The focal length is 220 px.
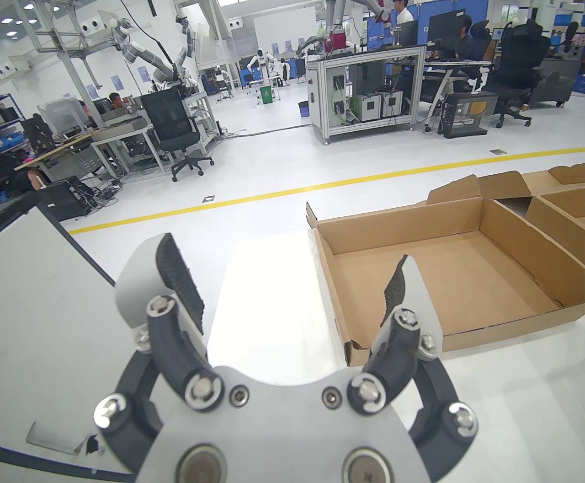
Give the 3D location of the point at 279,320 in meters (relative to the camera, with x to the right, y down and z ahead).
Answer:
(-0.008, 0.121, 0.347)

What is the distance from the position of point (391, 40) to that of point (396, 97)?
1012 mm

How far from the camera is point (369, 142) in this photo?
274.2cm

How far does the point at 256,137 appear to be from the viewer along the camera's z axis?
12.203 ft

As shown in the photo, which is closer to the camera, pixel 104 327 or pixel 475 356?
pixel 475 356

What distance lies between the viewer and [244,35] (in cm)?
555.1

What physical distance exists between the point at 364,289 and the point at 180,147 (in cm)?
310.6

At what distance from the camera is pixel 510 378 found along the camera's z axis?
0.224 meters

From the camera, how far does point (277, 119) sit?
4239 millimetres

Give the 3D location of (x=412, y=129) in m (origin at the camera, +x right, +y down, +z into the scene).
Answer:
(1.761, -1.587, 2.925)

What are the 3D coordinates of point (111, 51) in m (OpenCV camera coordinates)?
(-3.405, -3.772, 3.882)

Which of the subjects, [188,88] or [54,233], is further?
[188,88]

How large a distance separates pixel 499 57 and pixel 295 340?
3.848 metres

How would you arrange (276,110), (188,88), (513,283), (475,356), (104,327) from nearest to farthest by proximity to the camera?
(475,356), (513,283), (104,327), (188,88), (276,110)

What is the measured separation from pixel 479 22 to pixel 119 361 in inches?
168.65

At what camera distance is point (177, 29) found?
386.0 centimetres

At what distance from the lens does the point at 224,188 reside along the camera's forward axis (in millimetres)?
2470

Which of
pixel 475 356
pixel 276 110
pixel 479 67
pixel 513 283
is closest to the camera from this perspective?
pixel 475 356

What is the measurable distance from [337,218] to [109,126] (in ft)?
13.831

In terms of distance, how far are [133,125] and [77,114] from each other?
3.628 ft

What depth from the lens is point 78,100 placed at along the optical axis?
3045mm

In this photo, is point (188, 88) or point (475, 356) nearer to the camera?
point (475, 356)

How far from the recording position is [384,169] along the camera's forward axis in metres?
2.185
